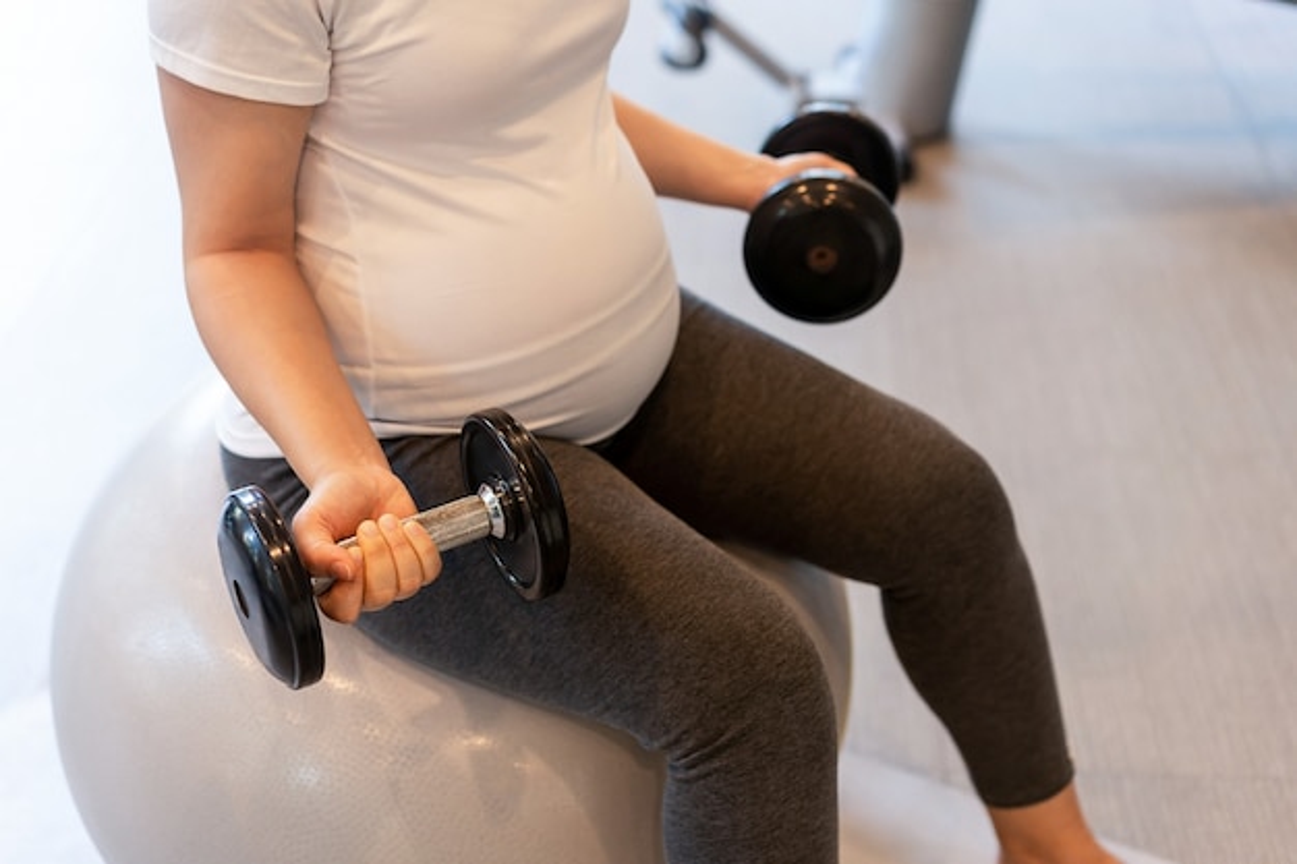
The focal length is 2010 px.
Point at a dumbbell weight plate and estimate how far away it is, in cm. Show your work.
Position in the image: (270, 589)
Endpoints: (237, 490), (303, 686)
Size in the image = √((303 − 237)² + (686 − 490)²) = 207 px
Real size ≈ 14.2 cm
Distance = focal length × real size / size in the image = 2010 × 14.2 / 207 = 137.9 cm
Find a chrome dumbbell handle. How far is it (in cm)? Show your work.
Position in the image: (448, 525)
Endpoints: (311, 581), (502, 504)
Size in the image = √((502 − 311)² + (581 − 504)²) = 206 px
Real size ≈ 14.8 cm
Distance = focal length × real size / size in the image = 2010 × 14.8 / 206 = 144.4 cm
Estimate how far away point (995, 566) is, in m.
1.77
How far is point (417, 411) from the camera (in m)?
1.64
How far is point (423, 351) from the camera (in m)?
1.61
